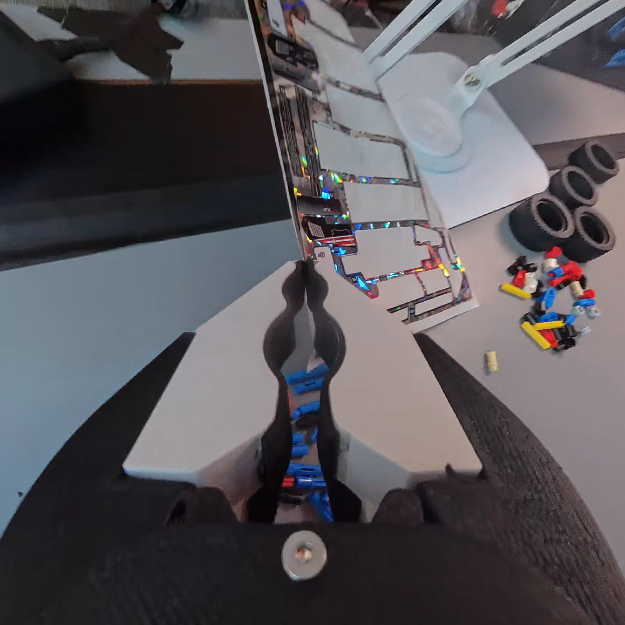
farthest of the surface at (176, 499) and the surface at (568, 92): the surface at (568, 92)
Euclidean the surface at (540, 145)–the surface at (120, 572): 44.4 cm
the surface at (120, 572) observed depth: 4.9 cm
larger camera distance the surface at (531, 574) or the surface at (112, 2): the surface at (112, 2)
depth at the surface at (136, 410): 7.5 cm
